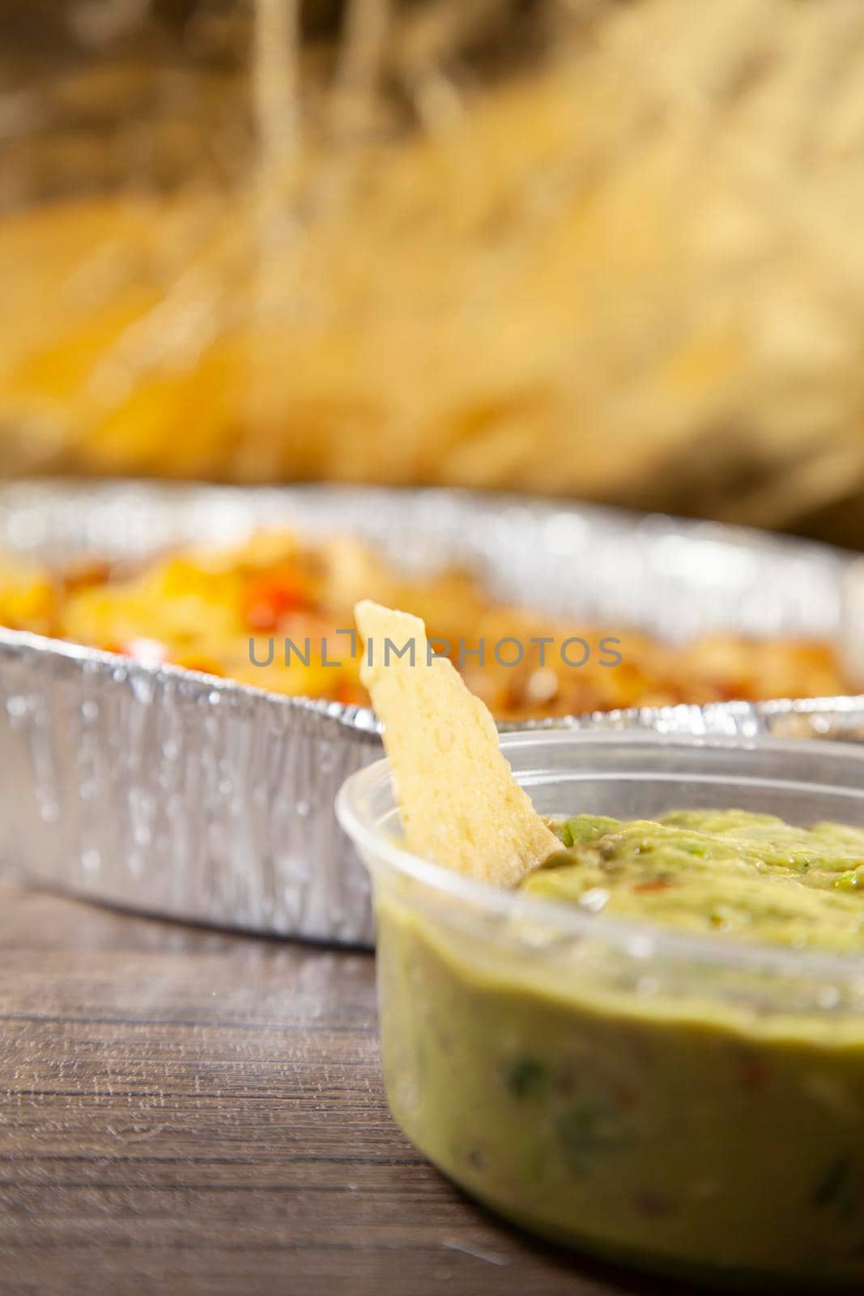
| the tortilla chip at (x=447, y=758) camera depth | 30.0 centimetres |
